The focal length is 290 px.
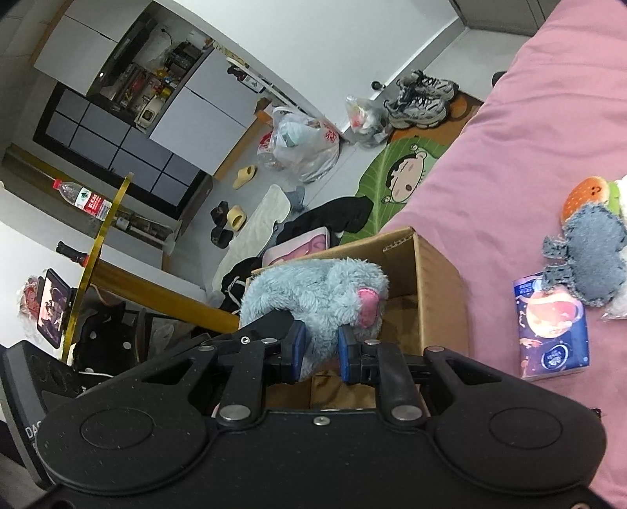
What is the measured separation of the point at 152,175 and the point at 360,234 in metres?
2.277

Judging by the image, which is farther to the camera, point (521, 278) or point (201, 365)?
point (521, 278)

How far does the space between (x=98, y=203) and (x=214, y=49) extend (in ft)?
5.128

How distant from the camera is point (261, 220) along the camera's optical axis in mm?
1396

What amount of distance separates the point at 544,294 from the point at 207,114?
220.2 cm

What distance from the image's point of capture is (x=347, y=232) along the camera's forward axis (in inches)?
38.12

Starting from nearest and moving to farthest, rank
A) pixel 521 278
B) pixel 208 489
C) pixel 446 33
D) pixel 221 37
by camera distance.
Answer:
1. pixel 208 489
2. pixel 521 278
3. pixel 221 37
4. pixel 446 33

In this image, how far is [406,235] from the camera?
0.168 metres

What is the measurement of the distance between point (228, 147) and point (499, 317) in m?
2.216

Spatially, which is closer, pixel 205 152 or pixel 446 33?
pixel 446 33

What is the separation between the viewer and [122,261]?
1.188 metres

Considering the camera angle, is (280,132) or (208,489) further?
(280,132)

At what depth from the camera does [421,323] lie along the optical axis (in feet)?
0.456

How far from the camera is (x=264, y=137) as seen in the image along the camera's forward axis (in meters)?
1.489

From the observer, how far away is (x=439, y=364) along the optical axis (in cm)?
7.9

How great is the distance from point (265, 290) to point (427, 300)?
85 millimetres

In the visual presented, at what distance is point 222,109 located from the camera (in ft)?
6.027

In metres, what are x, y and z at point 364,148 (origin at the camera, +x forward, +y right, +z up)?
(1.098, 0.167, 0.437)

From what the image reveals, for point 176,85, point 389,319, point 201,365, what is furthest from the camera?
point 176,85

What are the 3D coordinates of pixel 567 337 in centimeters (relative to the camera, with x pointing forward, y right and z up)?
(12.6, 14.9, -4.9)

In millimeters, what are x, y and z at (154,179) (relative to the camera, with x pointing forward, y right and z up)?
(2322, -1555, 725)

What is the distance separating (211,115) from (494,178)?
2.109m

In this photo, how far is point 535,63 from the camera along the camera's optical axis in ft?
0.675
